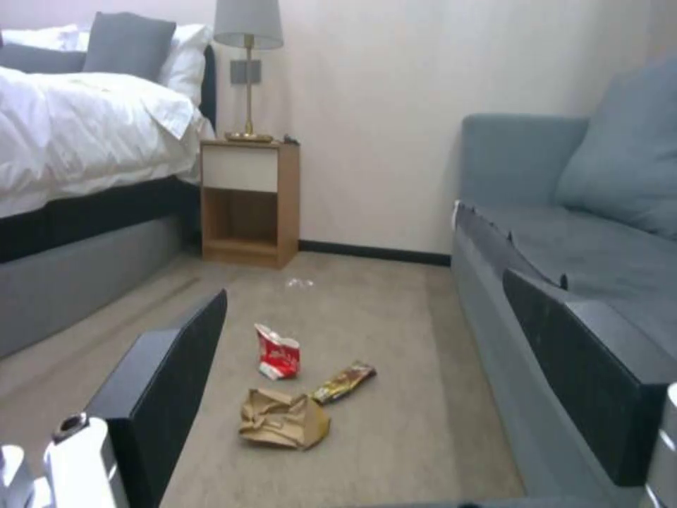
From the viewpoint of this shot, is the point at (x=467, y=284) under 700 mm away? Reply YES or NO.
NO
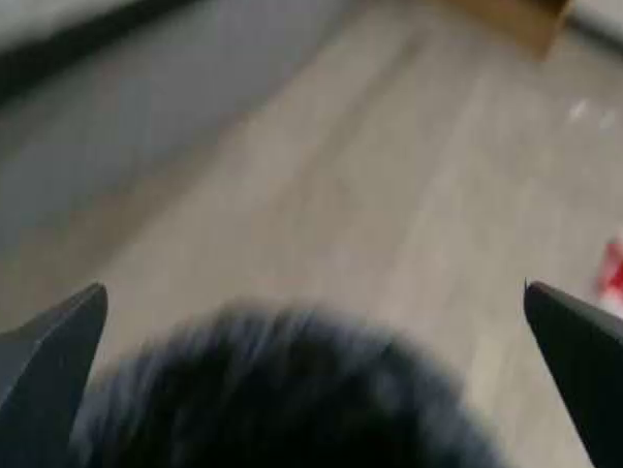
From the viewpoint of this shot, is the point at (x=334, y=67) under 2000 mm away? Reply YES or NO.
YES
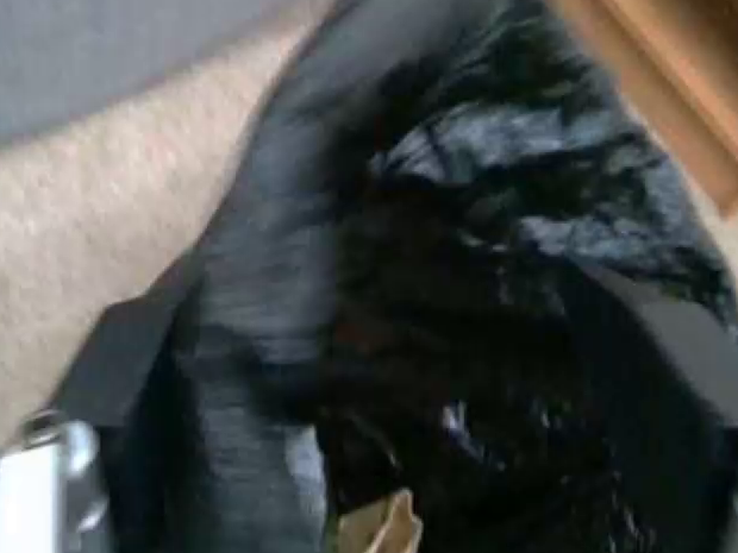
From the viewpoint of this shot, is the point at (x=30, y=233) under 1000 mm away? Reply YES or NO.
YES
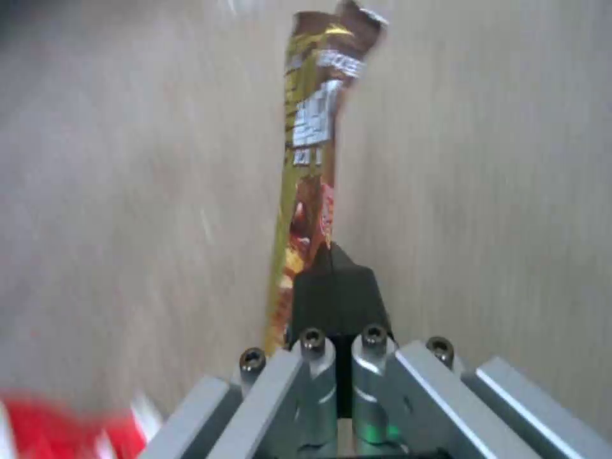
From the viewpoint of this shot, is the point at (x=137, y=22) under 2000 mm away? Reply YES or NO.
YES
